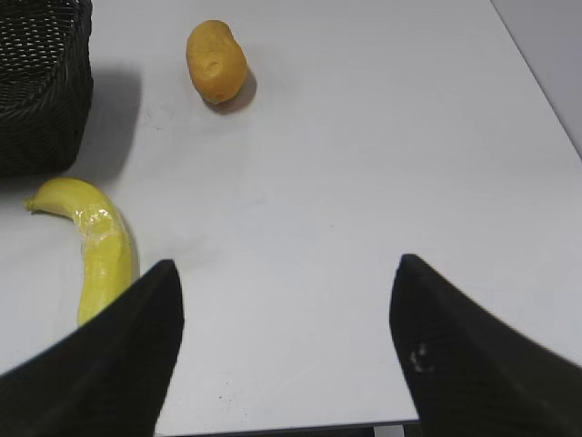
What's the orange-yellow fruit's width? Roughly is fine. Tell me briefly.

About 59 mm across.

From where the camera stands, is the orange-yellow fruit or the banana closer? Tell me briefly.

The banana, it seems.

